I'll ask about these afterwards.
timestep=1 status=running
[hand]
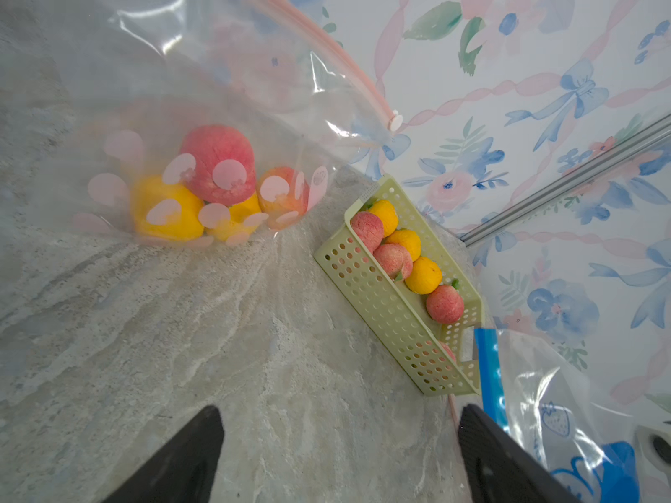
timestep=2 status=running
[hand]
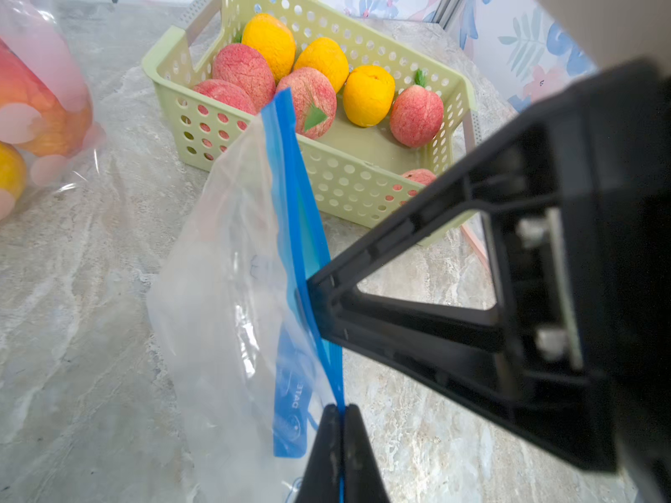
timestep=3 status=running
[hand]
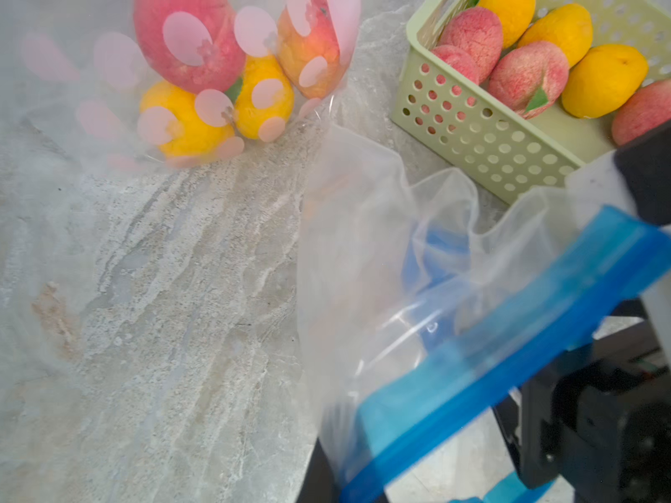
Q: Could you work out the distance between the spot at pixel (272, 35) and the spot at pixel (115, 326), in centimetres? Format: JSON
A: {"value_cm": 21.8}
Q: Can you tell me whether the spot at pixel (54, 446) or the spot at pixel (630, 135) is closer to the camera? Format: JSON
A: {"value": "spot at pixel (54, 446)"}
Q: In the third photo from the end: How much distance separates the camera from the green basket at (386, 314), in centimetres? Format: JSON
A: {"value_cm": 37.7}
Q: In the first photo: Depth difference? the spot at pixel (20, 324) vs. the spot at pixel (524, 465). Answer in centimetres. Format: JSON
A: {"value_cm": 12.0}
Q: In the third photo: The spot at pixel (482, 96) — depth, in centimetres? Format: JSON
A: {"value_cm": 21.2}
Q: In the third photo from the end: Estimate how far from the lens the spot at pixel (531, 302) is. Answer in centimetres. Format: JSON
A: {"value_cm": 74.7}
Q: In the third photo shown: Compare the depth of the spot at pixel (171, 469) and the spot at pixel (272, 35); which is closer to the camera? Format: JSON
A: {"value": "spot at pixel (272, 35)"}
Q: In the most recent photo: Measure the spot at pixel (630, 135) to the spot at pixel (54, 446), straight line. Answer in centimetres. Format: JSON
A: {"value_cm": 56.5}
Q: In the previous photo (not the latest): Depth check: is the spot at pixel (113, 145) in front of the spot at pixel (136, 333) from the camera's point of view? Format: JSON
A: {"value": false}
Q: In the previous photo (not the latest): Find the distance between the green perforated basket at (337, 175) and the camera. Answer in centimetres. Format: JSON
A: {"value_cm": 24.6}
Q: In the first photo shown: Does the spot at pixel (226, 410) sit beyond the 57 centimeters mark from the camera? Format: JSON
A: {"value": false}
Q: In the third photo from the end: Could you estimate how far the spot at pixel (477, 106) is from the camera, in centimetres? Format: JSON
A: {"value_cm": 56.0}
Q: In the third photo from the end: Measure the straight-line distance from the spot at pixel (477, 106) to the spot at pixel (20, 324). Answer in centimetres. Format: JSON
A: {"value_cm": 69.0}
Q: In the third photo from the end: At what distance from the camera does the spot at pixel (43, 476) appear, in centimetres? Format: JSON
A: {"value_cm": 16.4}
